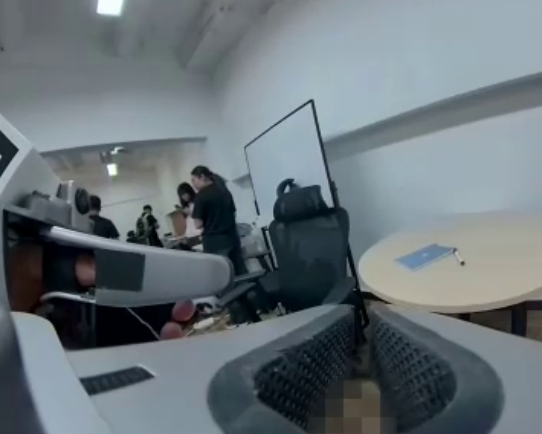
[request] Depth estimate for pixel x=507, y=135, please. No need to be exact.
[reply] From the look of it, pixel x=507, y=135 is 81 centimetres from the camera.
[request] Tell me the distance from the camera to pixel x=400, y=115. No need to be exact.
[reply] In camera coordinates, pixel x=400, y=115 has a depth of 128 centimetres.
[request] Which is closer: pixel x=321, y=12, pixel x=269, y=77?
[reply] Pixel x=321, y=12 and pixel x=269, y=77 differ in depth, and the closer of them is pixel x=321, y=12.
